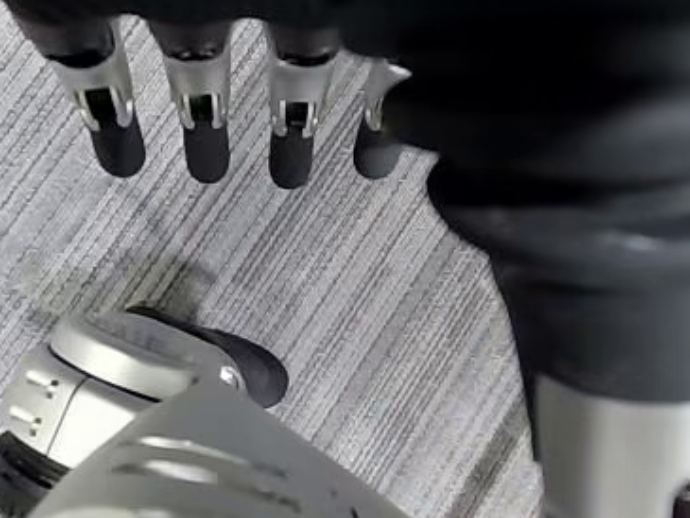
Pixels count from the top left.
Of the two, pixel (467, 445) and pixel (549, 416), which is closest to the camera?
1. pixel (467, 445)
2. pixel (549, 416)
2. pixel (549, 416)
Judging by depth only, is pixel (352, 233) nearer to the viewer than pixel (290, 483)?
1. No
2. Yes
1. No
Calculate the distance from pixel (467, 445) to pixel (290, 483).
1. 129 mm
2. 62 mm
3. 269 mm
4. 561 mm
4. 561 mm
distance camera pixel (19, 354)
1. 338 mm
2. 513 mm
2. 513 mm
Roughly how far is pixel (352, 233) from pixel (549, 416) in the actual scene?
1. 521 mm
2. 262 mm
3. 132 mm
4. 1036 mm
1. 521 mm
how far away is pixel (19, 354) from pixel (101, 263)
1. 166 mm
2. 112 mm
2. 112 mm
